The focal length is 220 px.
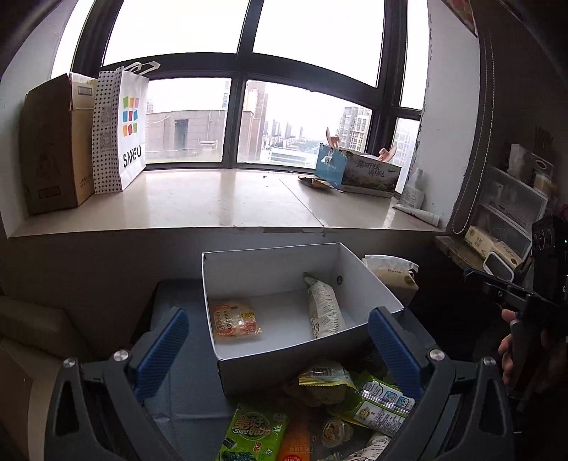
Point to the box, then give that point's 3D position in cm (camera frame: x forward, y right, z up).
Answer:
(273,264), at (42.4, -1.2, -3.6)

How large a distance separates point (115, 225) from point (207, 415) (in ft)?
1.332

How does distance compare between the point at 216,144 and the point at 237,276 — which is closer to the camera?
the point at 237,276

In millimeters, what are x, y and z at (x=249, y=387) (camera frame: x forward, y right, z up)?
(261, -43, -201)

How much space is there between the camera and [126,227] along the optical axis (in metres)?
0.370

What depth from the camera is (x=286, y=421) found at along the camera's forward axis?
217 mm

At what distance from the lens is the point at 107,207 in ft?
1.423

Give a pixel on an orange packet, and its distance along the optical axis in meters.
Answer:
[234, 321], 0.365 meters

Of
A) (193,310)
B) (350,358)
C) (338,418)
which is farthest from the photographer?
(193,310)

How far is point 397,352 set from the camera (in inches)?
2.95

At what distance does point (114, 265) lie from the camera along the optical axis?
0.388 metres

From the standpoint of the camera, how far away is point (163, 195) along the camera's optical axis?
53.4 cm

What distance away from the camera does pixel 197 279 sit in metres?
0.471

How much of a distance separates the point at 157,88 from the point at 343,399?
1.120 meters

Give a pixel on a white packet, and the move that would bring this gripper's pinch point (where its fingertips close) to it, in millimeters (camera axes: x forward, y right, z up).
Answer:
(324, 312), offset (245, 79, -85)

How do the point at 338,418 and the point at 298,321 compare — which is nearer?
the point at 338,418

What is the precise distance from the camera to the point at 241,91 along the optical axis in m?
0.723

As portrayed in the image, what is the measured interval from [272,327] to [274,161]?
801mm

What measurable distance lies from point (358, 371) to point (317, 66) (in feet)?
3.548

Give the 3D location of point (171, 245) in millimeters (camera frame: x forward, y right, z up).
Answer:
(411, -224, 1)
